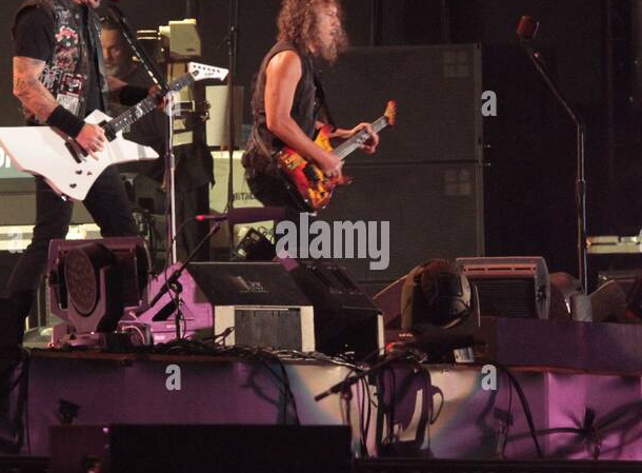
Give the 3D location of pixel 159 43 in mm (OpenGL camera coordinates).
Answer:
(-830, 989, -9476)

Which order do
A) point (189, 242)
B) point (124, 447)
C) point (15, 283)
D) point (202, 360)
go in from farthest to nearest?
1. point (189, 242)
2. point (15, 283)
3. point (202, 360)
4. point (124, 447)

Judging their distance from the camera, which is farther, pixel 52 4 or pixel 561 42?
pixel 561 42

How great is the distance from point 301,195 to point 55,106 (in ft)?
4.20

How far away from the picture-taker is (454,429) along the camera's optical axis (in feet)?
18.7

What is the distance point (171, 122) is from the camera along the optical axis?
7517 mm

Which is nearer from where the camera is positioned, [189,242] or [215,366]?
[215,366]

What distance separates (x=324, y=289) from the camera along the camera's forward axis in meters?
6.30

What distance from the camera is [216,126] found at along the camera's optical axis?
9540mm

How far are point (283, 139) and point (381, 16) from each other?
8.85 ft

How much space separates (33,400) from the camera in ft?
17.0

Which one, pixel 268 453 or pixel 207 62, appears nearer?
pixel 268 453

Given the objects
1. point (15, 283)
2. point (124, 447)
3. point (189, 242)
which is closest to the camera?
point (124, 447)

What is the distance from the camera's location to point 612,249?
917 cm

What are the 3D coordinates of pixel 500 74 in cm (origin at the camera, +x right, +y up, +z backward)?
(96, 87, -984)

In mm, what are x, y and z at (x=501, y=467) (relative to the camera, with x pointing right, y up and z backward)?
(454, -580, -4603)

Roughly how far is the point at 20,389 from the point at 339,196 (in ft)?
12.9

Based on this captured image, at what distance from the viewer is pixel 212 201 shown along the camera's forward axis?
31.8 feet

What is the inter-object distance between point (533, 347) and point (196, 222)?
3344 millimetres

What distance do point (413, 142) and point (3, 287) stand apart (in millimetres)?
2170

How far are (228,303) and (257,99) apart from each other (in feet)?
6.09

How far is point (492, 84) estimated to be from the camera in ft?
32.3

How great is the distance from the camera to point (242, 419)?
17.7ft
